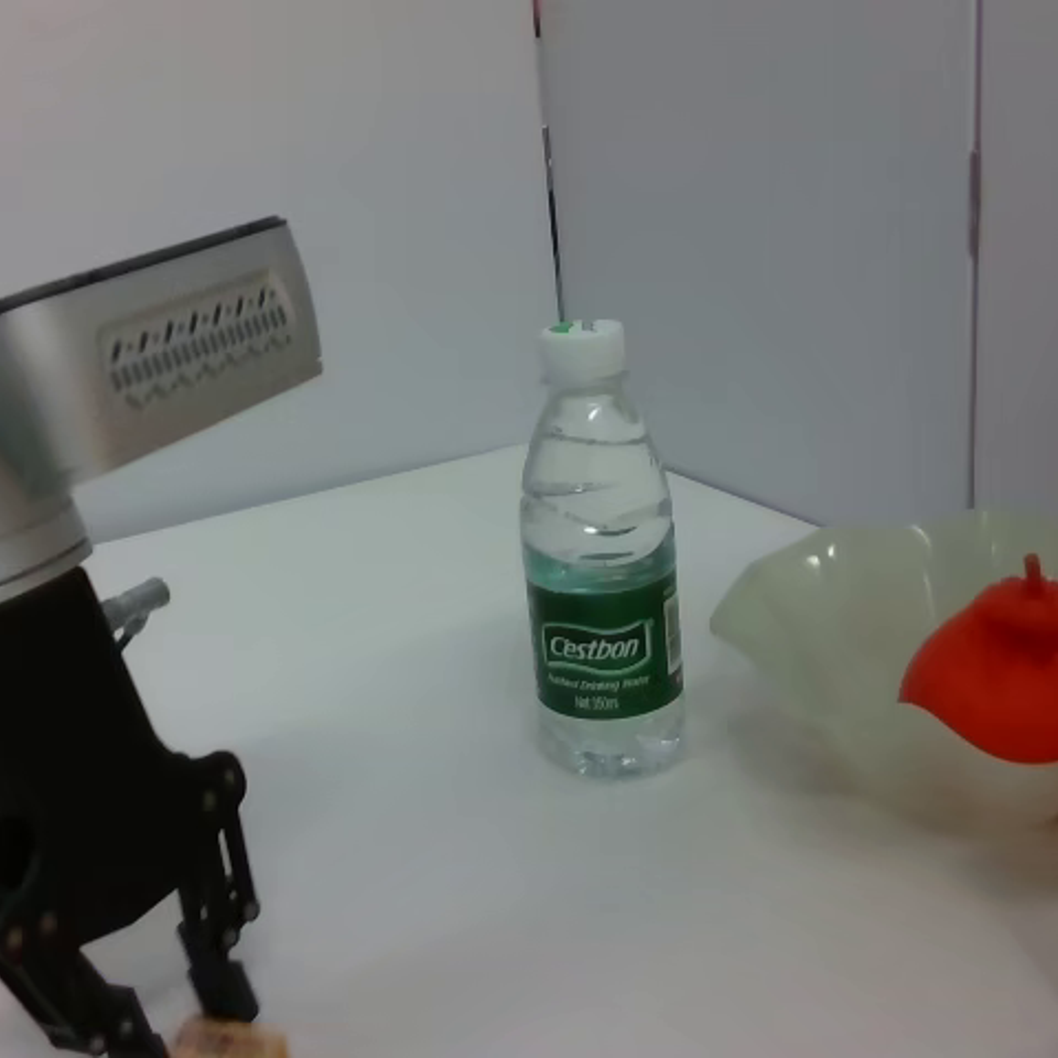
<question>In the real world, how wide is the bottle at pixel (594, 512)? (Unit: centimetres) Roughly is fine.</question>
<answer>Best guess: 6 cm.</answer>
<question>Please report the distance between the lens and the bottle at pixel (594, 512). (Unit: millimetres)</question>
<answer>I'd estimate 498 mm.</answer>
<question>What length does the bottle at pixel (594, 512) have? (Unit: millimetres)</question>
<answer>182 mm end to end.</answer>
